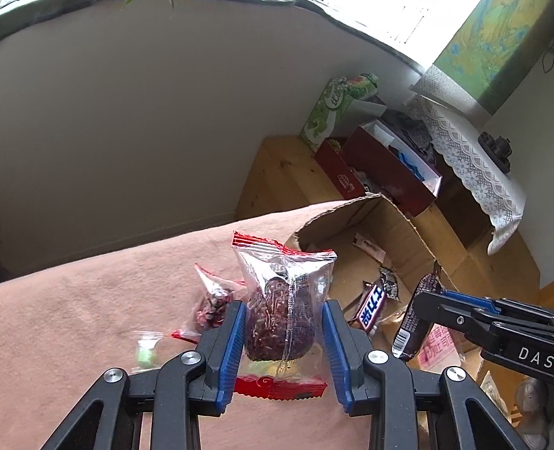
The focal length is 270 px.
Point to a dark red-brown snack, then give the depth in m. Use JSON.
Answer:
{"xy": [278, 314], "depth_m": 0.114}

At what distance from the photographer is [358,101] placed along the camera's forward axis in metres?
0.71

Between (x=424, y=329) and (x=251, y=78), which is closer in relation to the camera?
(x=424, y=329)

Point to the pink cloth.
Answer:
(52,319)

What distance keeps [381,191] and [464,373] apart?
0.76 m

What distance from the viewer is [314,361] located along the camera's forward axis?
0.12 m

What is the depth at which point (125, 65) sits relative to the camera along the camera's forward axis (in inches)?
15.90

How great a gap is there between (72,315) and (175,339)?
101 millimetres

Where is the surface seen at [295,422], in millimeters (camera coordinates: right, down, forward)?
(16, 180, 193)

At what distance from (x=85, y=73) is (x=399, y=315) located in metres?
0.66

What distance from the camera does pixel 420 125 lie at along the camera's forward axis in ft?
3.07

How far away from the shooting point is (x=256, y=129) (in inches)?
31.01

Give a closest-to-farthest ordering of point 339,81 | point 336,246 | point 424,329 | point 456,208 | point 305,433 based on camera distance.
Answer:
point 424,329
point 305,433
point 336,246
point 339,81
point 456,208

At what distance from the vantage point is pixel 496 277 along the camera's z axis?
96.6 cm

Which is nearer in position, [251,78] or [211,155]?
[251,78]

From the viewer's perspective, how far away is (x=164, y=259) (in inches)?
9.48

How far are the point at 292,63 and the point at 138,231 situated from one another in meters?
0.76

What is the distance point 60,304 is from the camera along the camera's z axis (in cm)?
17.4

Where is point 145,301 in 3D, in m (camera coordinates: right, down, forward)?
(-0.120, 0.067, 0.211)
